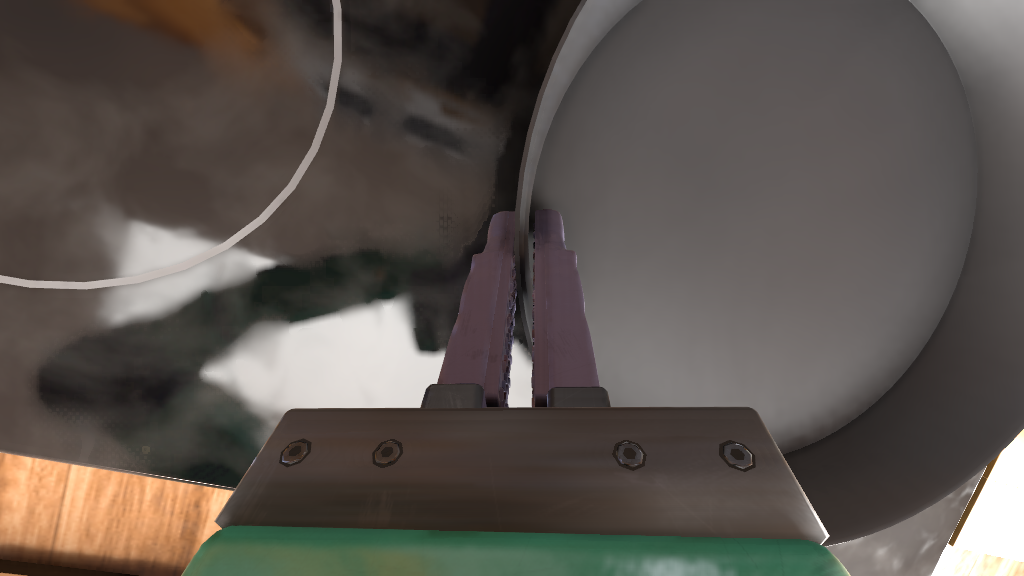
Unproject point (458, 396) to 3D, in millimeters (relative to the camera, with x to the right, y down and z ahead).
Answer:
(-11, 22, 76)

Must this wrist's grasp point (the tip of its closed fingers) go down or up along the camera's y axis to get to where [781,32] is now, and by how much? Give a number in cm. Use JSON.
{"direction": "up", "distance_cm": 9.5}

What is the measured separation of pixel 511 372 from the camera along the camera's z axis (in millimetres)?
190

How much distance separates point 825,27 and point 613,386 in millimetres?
204

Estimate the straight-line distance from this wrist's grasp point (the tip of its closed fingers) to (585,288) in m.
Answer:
0.044

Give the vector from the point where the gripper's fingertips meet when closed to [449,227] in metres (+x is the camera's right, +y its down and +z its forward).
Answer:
(-0.036, -0.001, 0.008)

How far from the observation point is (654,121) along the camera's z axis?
17.6 cm

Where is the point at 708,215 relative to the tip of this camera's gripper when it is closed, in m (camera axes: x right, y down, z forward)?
(0.092, -0.010, 0.022)

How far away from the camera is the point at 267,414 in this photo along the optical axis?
0.572 feet

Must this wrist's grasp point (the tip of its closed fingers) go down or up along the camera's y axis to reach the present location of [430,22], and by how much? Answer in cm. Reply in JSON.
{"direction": "up", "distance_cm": 8.6}

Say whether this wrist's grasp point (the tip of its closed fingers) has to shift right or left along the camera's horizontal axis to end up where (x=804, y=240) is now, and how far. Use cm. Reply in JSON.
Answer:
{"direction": "right", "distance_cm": 14.9}

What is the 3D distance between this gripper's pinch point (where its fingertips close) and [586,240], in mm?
33

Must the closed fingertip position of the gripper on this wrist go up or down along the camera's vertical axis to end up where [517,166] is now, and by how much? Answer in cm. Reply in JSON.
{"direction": "up", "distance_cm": 3.0}

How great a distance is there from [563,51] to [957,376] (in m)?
0.278

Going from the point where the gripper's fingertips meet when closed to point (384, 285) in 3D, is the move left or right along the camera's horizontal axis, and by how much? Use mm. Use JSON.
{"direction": "left", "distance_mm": 66}

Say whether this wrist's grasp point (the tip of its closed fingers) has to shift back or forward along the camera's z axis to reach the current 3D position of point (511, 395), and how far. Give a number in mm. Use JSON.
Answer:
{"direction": "forward", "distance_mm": 27}

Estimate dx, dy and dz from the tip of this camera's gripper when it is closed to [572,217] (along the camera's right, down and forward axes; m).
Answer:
(0.022, -0.007, 0.011)

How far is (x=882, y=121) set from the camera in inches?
7.68

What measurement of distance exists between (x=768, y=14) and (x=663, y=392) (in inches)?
7.50

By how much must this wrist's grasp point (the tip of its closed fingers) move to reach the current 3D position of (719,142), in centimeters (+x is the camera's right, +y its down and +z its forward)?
(9.5, -4.4, 1.7)
